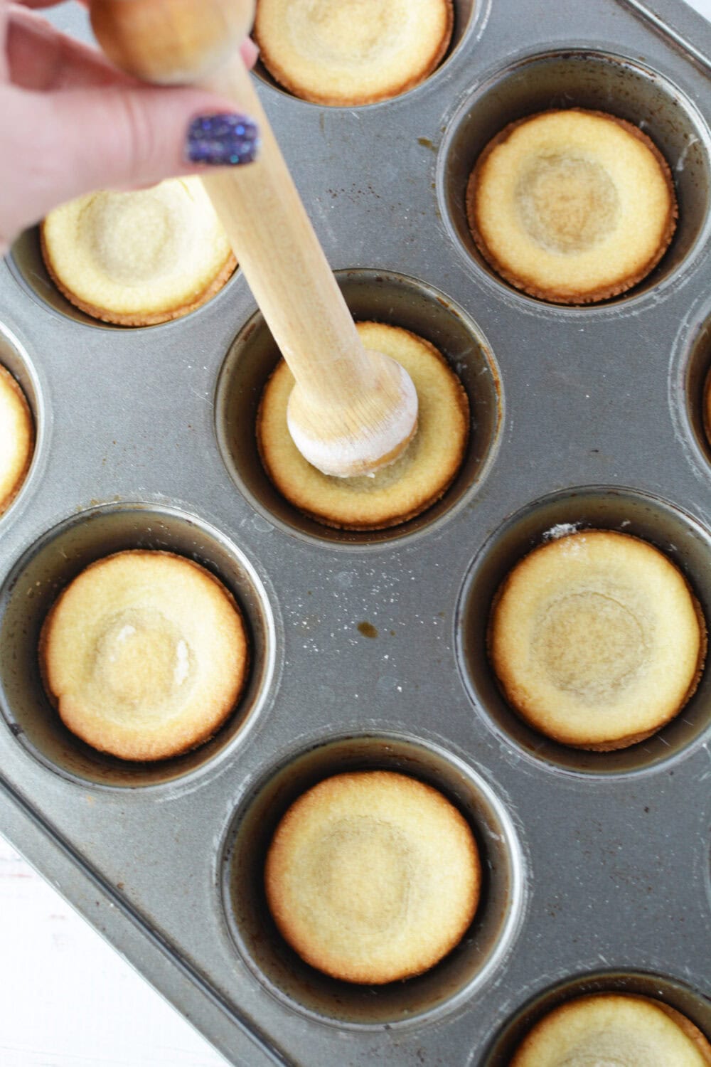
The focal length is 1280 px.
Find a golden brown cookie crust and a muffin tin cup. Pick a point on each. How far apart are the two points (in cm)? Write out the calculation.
Golden brown cookie crust: at (373, 877), depth ≈ 31.1 cm
Muffin tin cup: at (391, 994), depth ≈ 30.6 cm
Difference across the image ≈ 2.7 cm
Depth difference = 31.1 - 30.6 = 0.5 cm
Distance = √(difference across the image² + depth difference²) = √(2.7² + 0.5²) = 2.7 cm
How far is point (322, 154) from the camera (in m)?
0.322
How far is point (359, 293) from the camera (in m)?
0.326
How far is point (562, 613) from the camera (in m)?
0.318
